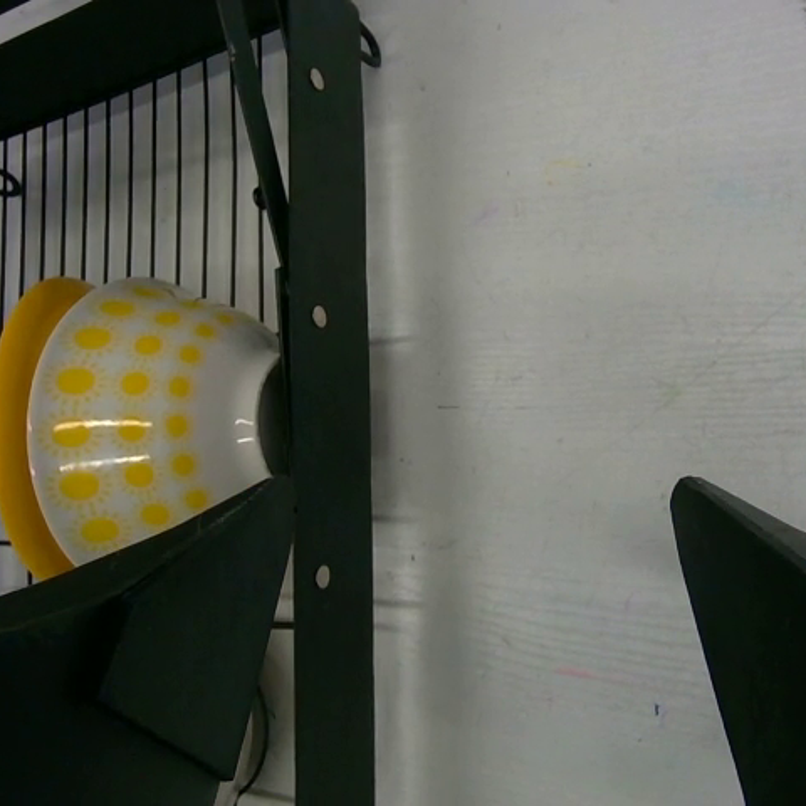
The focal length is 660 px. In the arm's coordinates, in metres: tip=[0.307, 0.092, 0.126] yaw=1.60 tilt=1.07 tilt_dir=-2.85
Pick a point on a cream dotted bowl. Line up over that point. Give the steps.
Cream dotted bowl: pixel (151, 390)
Going straight down, the gripper lands at: (609, 497)
Error right in the picture ≈ -0.110 m
Error up in the picture ≈ 0.031 m
Picture right, in the arm's axes = (cos(yaw), sin(yaw)) = (cos(1.60), sin(1.60)) = (-0.029, 1.000)
Picture up, in the arm's axes = (-sin(yaw), cos(yaw)) = (-1.000, -0.029)
Move = error right * picture right + error up * picture up = -0.110 * (-0.029, 1.000) + 0.031 * (-1.000, -0.029) = (-0.028, -0.111) m
Goal = tip + move = (0.307, 0.092) + (-0.028, -0.111) = (0.279, -0.019) m
Distance to move = sqrt((-0.028)^2 + (-0.111)^2) = 0.114 m
Lined up already (within 0.02 m)? 0.114 >= 0.02, so no
